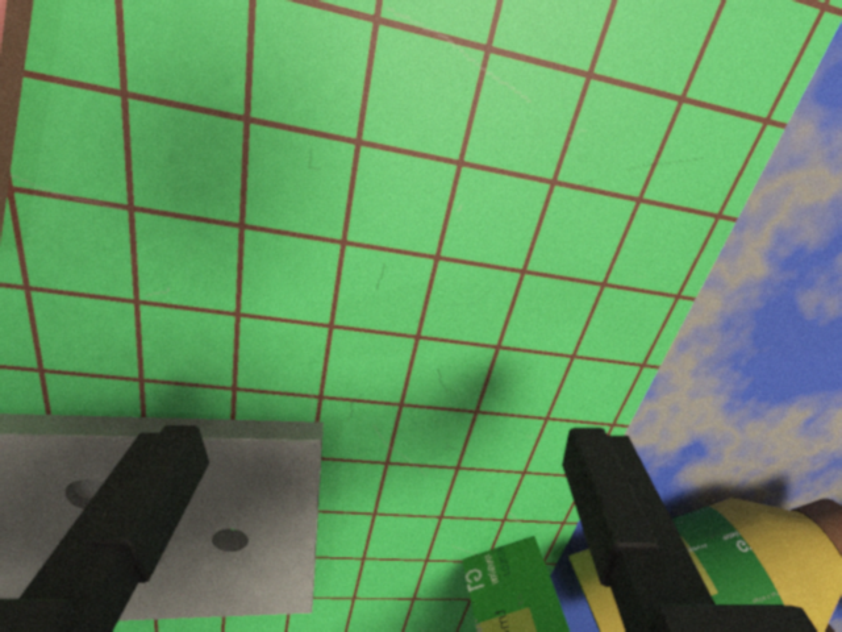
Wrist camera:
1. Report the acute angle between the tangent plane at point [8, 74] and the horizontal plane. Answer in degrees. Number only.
90
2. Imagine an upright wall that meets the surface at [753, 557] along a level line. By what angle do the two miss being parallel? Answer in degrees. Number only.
19
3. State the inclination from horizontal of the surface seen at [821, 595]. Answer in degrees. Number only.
41
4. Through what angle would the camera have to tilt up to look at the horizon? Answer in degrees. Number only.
61
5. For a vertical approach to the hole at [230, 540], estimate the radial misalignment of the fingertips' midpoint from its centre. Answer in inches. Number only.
4
